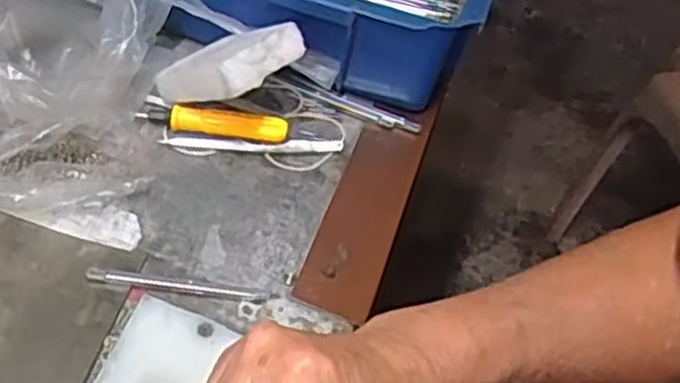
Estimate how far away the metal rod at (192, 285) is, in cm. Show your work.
Endpoints: (84, 274), (277, 297)
Actual size ≈ 9.6 cm
Size in the image = √((277 - 84)² + (297 - 274)²) = 194 px
Focal length ≈ 760 px
Depth = focal length × actual size / size in the image = 760 × 9.6 / 194 = 37.6 cm
